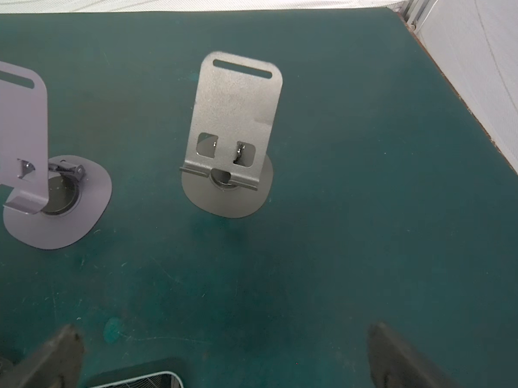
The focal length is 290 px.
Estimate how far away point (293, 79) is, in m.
0.353
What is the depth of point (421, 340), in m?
0.209
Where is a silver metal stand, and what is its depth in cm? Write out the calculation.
Pixel: (226, 168)
Edges: (190, 128), (268, 143)
Size in pixels = √((268 − 190)² + (143 − 128)²) = 79 px
True size ≈ 5.7 cm
Distance from the camera = focal length × true size / size in pixels = 290 × 5.7 / 79 = 20.9 cm
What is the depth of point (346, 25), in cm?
41.7
